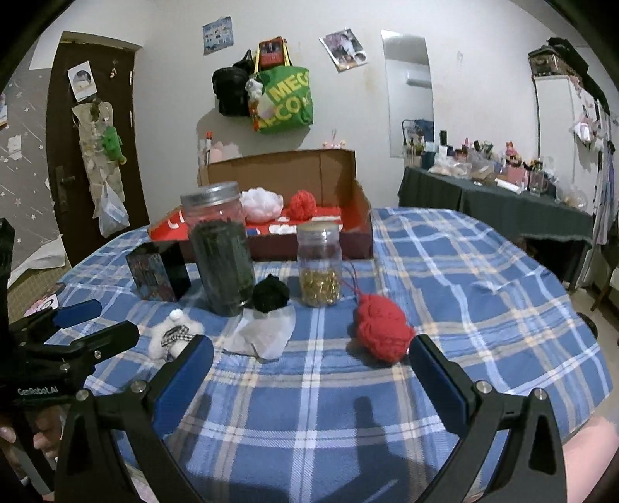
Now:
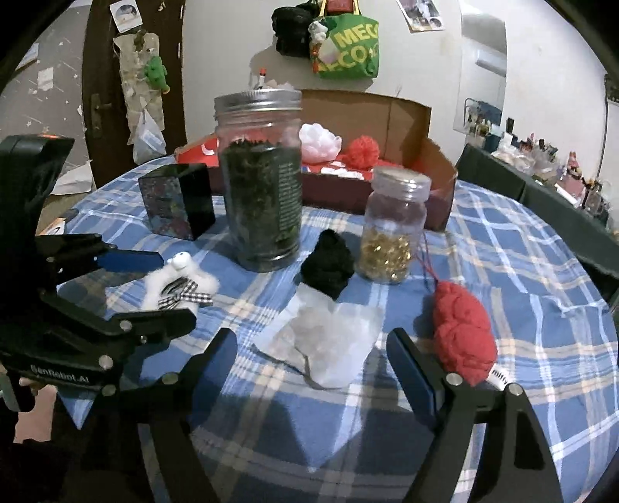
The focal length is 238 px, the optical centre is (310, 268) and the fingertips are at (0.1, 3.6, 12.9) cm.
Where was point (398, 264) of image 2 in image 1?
[329, 290]
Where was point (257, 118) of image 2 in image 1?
[211, 208]
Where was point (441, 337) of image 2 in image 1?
[361, 332]
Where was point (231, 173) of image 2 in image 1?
[200, 249]
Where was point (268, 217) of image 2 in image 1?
[230, 276]
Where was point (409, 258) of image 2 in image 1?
[337, 285]
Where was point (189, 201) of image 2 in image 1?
[169, 270]
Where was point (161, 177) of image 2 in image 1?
[145, 254]
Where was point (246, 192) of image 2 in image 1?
[212, 261]
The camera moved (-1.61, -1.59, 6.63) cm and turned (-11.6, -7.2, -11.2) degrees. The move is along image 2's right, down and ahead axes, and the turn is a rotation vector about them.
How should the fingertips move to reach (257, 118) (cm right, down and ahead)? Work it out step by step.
Match in image 1: (211, 208)
Lens distortion: too large to triangulate
Depth: about 11.0 cm
Right of the camera: about -2.9 cm
Down from the camera: about -8.3 cm
Offset = (right, down, depth) - fingertips = (-2.9, -8.3, 11.0) - (0.1, 3.6, 12.9) = (-3.0, -11.9, -1.9) cm
Between the fingers? no
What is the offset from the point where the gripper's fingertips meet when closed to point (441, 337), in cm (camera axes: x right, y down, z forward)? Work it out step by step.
Match in image 1: (361, 332)
Lens distortion: too large to triangulate
Depth: about 10.9 cm
Right of the camera: about 7.0 cm
Down from the camera: about 3.7 cm
Offset = (right, down, depth) - fingertips = (7.0, 3.7, 10.9) - (0.1, 3.6, 12.9) = (6.9, 0.1, -2.0) cm
Between the fingers? no
